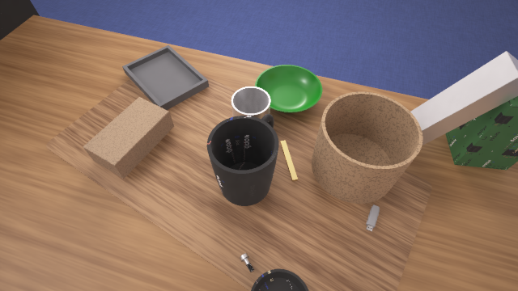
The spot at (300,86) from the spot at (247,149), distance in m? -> 0.186 m.
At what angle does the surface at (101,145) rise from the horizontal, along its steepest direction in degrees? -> 0 deg.
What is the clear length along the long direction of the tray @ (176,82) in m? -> 0.119 m.
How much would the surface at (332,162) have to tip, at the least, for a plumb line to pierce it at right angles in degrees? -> 90 deg.
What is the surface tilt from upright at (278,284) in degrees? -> 90 deg.
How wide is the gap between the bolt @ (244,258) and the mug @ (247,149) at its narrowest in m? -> 0.065 m.
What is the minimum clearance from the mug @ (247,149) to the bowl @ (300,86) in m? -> 0.055 m.
